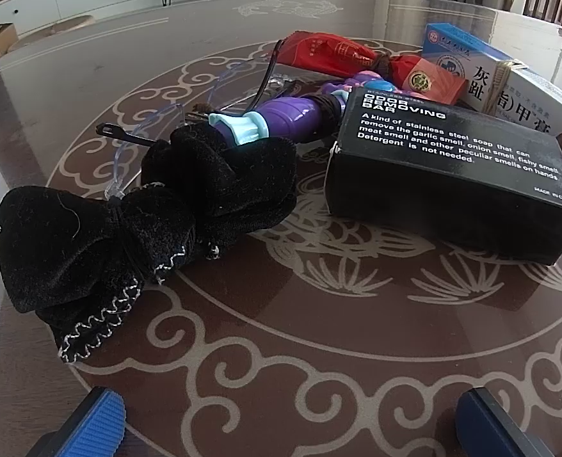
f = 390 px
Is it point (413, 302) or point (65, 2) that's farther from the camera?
As for point (413, 302) and point (65, 2), the farther away is point (65, 2).
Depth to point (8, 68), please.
From the look of it, point (8, 68) is 13.8 in from the camera.
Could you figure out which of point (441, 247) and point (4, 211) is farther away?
For point (441, 247) versus point (4, 211), the deeper object is point (441, 247).
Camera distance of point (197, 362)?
The depth at point (197, 362) is 4.7 in.
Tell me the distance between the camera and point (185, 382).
From where the picture was taken, point (185, 382) is about 4.5 in away.
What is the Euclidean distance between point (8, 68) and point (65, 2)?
The distance of point (8, 68) from point (65, 2) is about 99.1 in.
